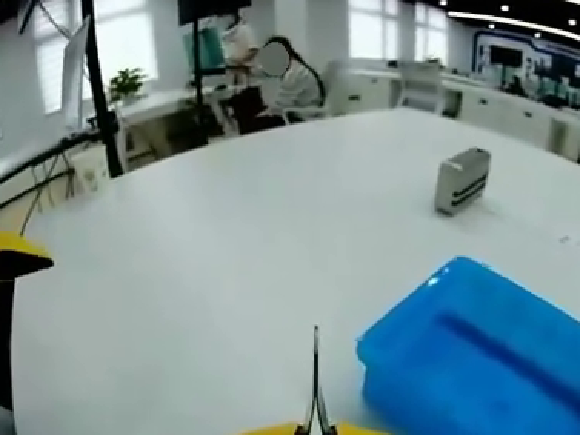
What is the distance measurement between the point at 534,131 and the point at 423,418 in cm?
260.7

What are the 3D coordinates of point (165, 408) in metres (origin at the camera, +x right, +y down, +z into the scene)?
(-0.086, 0.123, 0.178)

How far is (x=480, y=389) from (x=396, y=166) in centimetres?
42.2

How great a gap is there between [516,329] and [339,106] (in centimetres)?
373.2

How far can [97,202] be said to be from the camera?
1.669 feet

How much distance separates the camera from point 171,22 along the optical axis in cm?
366.5

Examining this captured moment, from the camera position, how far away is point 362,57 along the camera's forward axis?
16.316ft

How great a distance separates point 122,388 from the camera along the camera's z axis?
0.626 feet

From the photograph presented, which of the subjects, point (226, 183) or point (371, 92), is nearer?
point (226, 183)

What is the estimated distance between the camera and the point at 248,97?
237.6cm

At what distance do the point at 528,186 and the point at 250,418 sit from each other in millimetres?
571

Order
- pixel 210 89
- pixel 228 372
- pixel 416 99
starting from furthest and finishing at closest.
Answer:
1. pixel 416 99
2. pixel 210 89
3. pixel 228 372

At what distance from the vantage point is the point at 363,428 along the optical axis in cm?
16.0

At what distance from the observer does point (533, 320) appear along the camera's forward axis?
171 mm

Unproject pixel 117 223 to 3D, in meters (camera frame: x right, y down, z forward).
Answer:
(-0.246, 0.001, 0.421)

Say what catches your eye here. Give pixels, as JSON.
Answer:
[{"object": "tweezers", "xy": [317, 378]}]

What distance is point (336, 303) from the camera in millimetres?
257

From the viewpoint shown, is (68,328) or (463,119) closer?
(68,328)
